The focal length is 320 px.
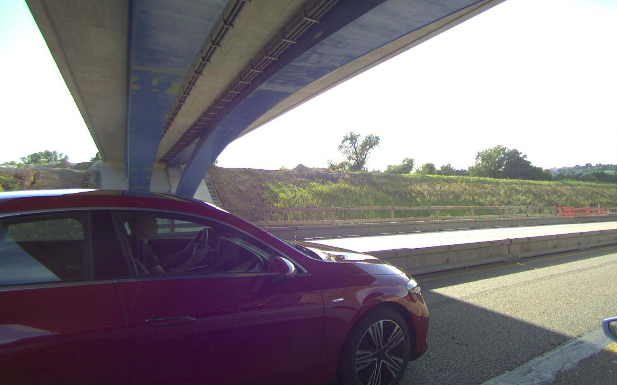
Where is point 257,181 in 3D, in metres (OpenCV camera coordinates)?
(-8.46, -2.09, 50.18)

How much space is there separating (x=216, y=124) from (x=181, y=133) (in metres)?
9.17

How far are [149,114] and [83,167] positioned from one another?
32.1 m

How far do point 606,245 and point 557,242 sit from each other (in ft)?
7.41

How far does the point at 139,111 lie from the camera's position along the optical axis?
703 inches

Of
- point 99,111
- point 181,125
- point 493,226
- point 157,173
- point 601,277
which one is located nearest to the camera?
point 601,277

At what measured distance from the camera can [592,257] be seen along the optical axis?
25.5 ft

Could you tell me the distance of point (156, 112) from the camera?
18.3m

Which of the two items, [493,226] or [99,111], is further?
[99,111]

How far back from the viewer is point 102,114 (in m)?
21.4

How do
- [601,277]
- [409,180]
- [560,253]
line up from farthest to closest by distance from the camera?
[409,180], [560,253], [601,277]

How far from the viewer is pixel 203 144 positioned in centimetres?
2550

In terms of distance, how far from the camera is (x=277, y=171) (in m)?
55.2

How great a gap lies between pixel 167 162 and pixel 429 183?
5325 centimetres

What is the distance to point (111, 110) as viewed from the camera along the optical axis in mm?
20407

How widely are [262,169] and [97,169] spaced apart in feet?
76.9

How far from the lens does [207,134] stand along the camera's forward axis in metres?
23.2

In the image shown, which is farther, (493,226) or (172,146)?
(172,146)

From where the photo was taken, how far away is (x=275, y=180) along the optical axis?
5209cm

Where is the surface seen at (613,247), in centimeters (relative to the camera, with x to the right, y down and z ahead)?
(893, 150, 935)

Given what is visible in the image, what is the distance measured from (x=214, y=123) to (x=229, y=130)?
5.50 feet

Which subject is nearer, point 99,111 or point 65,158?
point 99,111

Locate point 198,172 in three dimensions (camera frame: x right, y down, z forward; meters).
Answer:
(-11.81, -2.27, 33.25)
